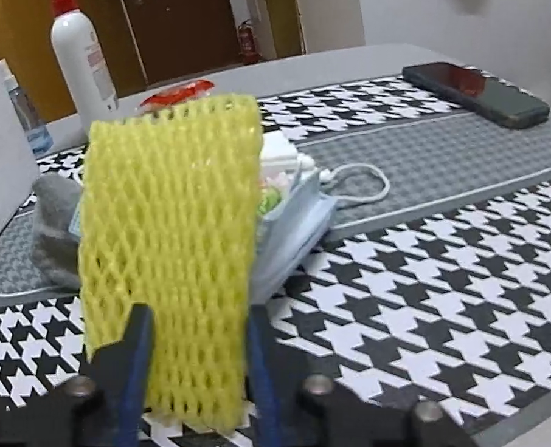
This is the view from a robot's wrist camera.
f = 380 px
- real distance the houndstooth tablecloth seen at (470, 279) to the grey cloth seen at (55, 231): 20.6 centimeters
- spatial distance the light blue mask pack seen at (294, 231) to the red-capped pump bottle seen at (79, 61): 29.5 centimeters
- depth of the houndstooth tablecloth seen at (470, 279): 15.8 centimeters
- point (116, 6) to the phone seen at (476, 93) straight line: 348.3 centimeters
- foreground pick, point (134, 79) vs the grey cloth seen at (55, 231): the grey cloth seen at (55, 231)
